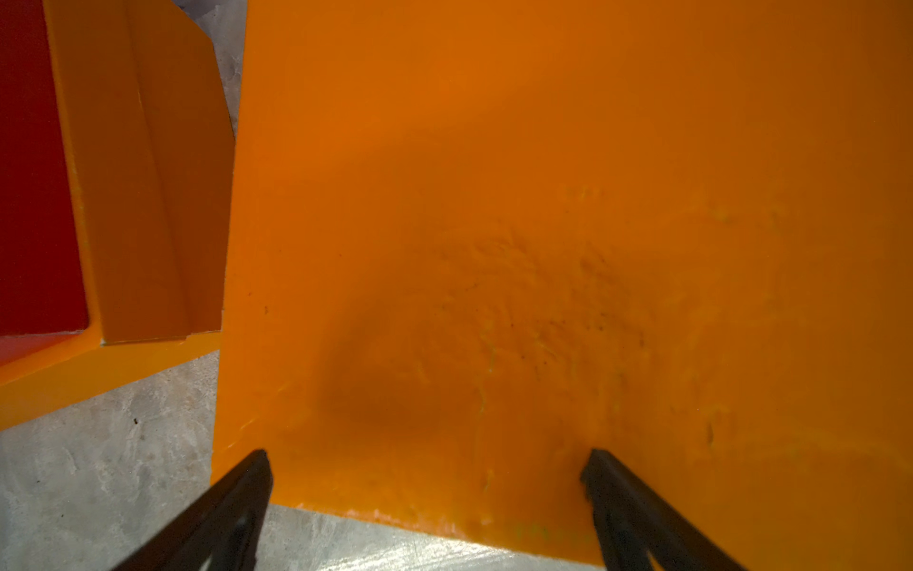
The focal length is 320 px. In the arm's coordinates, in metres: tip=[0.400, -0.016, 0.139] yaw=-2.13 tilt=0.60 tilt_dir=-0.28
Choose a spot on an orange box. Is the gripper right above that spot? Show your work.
Orange box: pixel (572, 215)
Going straight down, the gripper lands at: (444, 455)
Error right in the picture ≈ 0.043 m
Error up in the picture ≈ 0.074 m
Picture right, in the arm's axes = (cos(yaw), sin(yaw)) = (cos(-2.13), sin(-2.13)) = (-0.531, -0.848)
Picture up, in the arm's axes = (-sin(yaw), cos(yaw)) = (0.848, -0.531)
Move = error right × picture right + error up × picture up = 0.043 × (-0.531, -0.848) + 0.074 × (0.848, -0.531) = (0.040, -0.076) m
Goal = tip + move = (0.400, -0.016) + (0.040, -0.076) = (0.440, -0.092) m
Length of the move = √(0.040² + (-0.076)²) = 0.086 m
Lined up (within 0.02 m)? 0.086 ≥ 0.02, so no
